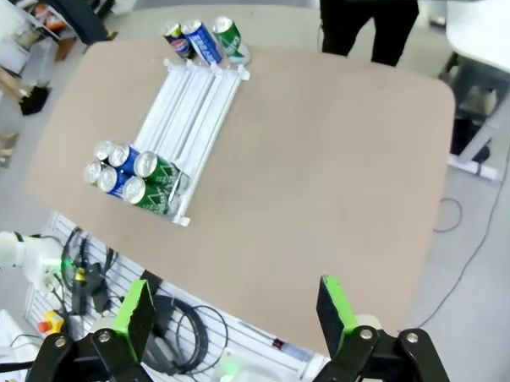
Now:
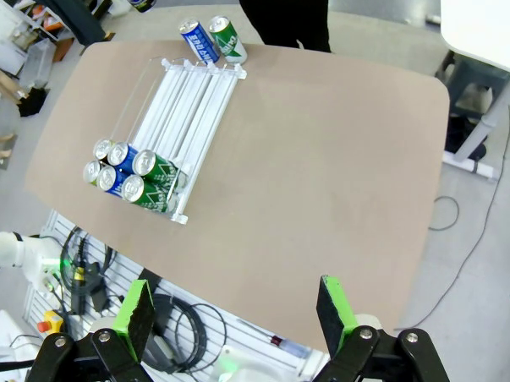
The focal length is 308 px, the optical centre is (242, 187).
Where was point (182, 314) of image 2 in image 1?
[183, 316]
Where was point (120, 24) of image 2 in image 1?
[123, 24]
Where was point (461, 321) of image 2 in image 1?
[462, 324]
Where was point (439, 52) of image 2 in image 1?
[442, 54]
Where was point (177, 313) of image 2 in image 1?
[178, 315]
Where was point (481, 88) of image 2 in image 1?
[485, 90]
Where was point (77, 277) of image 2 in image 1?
[78, 278]
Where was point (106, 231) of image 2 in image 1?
[107, 233]
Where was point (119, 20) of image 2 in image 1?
[122, 19]
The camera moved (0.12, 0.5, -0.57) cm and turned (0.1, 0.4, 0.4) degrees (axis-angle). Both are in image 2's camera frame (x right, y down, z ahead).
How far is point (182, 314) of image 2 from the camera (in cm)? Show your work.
Same point in image 1: (183, 316)
Lens distortion: too large to triangulate
Depth by eye ≈ 74.2 cm
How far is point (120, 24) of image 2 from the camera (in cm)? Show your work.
Same point in image 1: (123, 24)
Lens distortion: too large to triangulate
Depth by eye ≈ 241.1 cm
